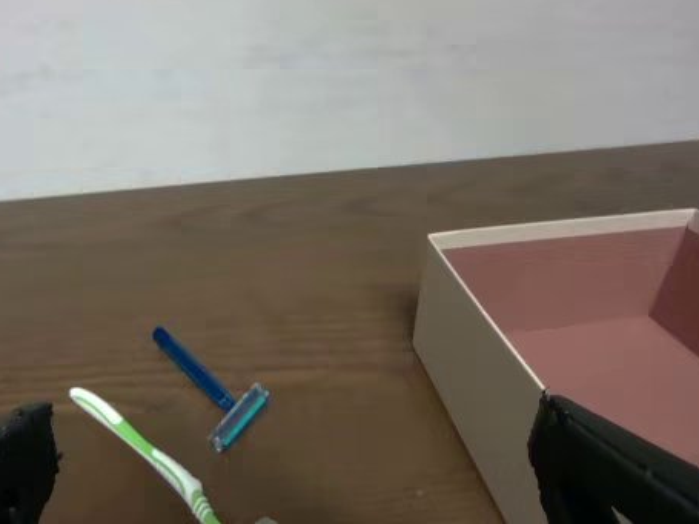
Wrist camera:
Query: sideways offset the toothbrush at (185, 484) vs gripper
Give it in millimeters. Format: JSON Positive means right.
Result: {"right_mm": -51}
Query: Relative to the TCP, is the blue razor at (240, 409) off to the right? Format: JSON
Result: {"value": false}
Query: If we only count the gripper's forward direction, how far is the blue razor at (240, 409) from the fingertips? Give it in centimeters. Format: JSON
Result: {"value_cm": 15.8}
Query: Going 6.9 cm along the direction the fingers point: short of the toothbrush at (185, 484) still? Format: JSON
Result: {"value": true}
